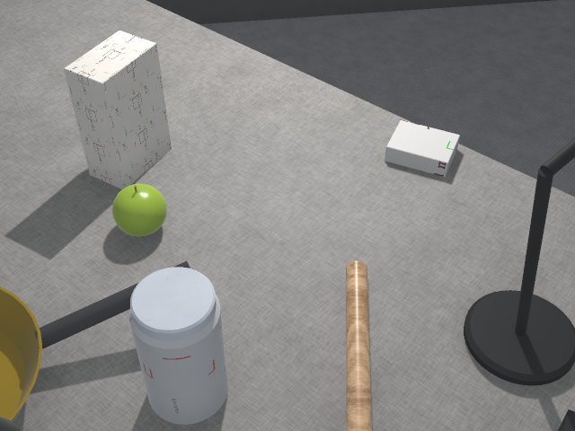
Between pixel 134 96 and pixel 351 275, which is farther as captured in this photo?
pixel 134 96

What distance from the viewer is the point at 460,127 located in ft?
8.561

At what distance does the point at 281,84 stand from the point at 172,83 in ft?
0.555

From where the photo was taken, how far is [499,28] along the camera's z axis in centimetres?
307.5

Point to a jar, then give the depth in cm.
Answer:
(180, 344), 64.9 cm

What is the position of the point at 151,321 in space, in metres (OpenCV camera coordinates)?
(-0.117, 0.092, 0.645)

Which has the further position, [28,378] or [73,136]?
[73,136]

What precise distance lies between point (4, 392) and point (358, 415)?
36.2cm

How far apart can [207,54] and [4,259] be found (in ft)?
1.632

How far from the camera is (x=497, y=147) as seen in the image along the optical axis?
8.299 feet

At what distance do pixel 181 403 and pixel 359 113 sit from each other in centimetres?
55.7

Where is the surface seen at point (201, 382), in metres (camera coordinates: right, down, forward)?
(-0.080, 0.156, 0.698)

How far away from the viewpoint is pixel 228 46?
4.065ft

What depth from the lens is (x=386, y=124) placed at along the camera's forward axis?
109.0 cm

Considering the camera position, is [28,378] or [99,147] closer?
[28,378]

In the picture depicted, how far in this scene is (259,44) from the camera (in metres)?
2.987

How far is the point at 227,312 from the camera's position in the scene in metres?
0.845

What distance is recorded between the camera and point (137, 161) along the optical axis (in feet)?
3.248
